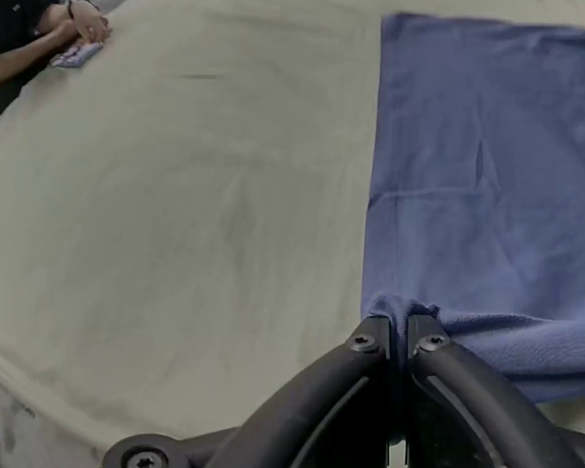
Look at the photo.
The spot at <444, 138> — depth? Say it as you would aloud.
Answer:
Twenty-six centimetres
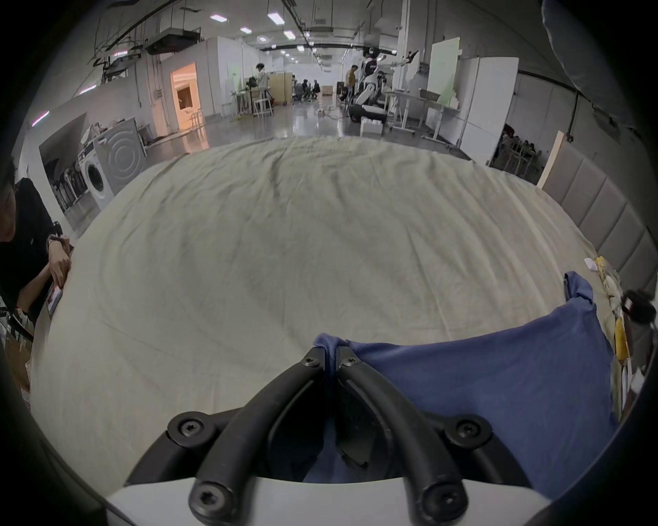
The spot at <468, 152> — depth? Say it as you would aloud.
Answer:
Two hundred twelve centimetres
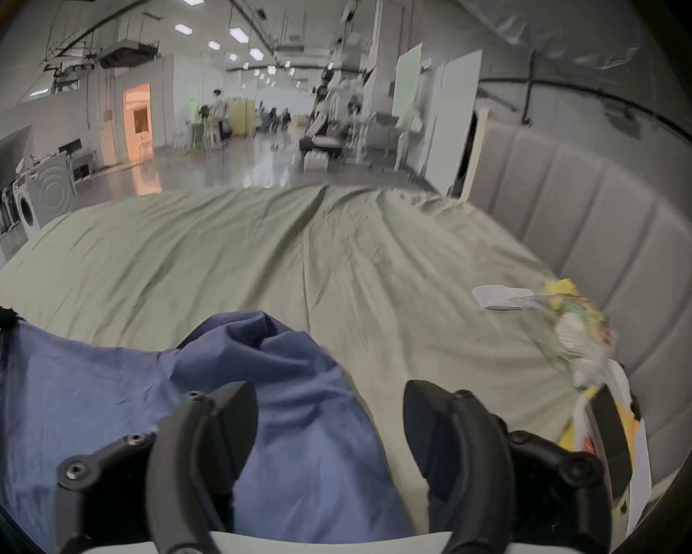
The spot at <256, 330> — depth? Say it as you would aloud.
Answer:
Twenty-two centimetres
